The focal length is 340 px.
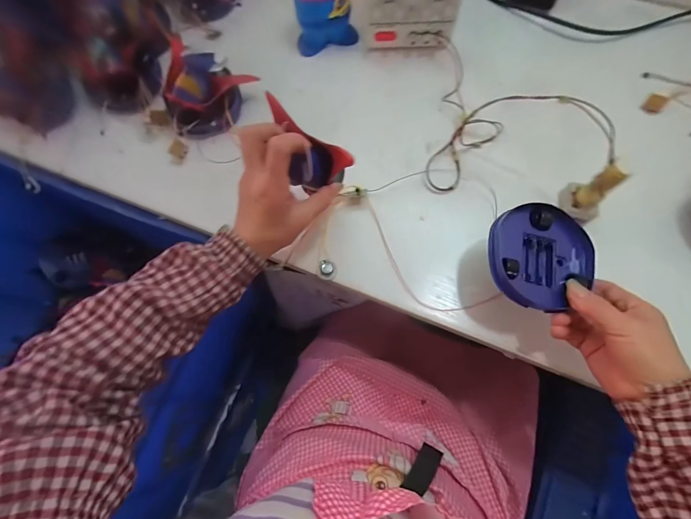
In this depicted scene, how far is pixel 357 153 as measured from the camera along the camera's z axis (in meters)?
0.454

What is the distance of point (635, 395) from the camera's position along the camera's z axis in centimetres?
28.1

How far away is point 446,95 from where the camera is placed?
48.2 cm

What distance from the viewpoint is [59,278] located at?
0.657m

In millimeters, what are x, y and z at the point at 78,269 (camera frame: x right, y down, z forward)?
(-535, 19, 679)

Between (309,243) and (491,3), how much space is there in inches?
18.64

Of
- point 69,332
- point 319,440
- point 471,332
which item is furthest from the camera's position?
point 319,440

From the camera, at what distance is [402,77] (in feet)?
1.653

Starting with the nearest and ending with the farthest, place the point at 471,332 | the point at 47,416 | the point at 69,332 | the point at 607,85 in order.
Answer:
the point at 47,416, the point at 69,332, the point at 471,332, the point at 607,85

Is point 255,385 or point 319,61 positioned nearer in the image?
point 319,61

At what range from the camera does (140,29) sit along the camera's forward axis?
511mm

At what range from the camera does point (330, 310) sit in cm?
61.3

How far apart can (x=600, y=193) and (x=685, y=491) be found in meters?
0.275

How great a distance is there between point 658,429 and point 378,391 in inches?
13.40

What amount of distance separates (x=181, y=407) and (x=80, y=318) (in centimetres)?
29.1

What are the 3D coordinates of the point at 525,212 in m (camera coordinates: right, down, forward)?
(0.190, -0.050, 0.360)

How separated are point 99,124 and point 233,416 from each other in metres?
0.685

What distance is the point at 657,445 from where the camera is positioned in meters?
0.264

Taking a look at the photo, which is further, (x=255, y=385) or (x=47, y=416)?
(x=255, y=385)

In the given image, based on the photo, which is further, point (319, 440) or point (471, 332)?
point (319, 440)

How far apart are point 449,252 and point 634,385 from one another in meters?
0.214

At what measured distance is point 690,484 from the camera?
0.842ft

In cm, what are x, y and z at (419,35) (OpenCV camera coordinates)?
(10.7, -32.4, 49.3)
